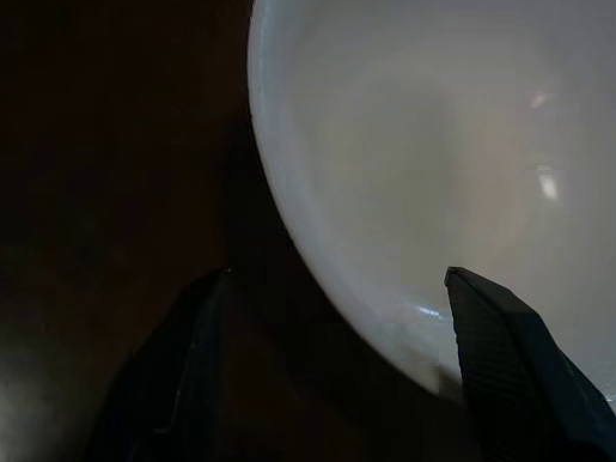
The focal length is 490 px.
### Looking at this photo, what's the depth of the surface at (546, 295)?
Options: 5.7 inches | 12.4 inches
5.7 inches

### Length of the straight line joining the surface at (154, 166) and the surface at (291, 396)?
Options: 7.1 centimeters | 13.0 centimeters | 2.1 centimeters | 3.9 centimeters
7.1 centimeters

